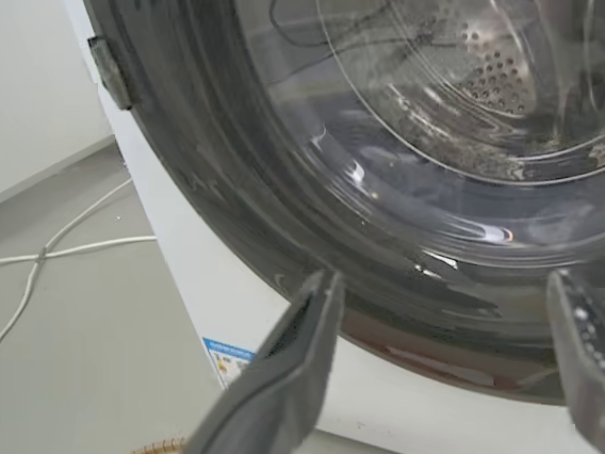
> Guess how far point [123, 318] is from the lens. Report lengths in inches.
35.9 in
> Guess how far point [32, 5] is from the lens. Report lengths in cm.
114.9 cm
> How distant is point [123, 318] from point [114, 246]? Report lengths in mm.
242 mm
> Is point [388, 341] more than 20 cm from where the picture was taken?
yes
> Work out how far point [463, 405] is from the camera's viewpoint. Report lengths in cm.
44.8 cm
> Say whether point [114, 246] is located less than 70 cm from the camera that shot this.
no
